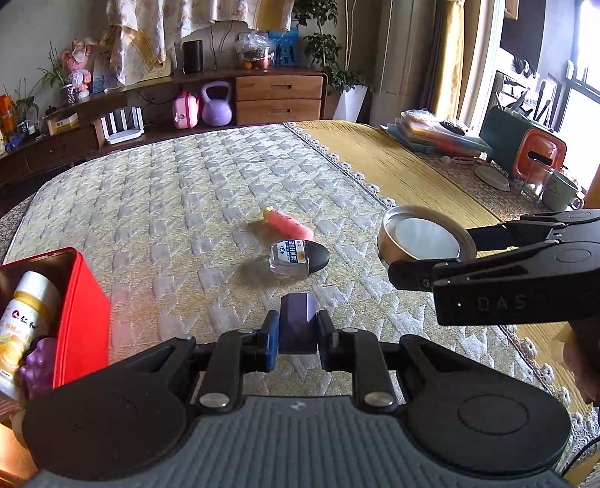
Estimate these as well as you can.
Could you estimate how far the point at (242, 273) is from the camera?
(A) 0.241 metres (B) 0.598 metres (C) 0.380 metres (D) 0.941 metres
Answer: (A)
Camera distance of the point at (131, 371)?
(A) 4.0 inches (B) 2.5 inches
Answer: (B)
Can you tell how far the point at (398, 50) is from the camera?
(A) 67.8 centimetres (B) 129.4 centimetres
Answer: (B)
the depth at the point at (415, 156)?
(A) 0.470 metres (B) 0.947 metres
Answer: (A)
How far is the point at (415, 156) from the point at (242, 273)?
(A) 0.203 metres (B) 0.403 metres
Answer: (B)
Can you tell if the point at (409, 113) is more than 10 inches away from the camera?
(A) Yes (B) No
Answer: (A)
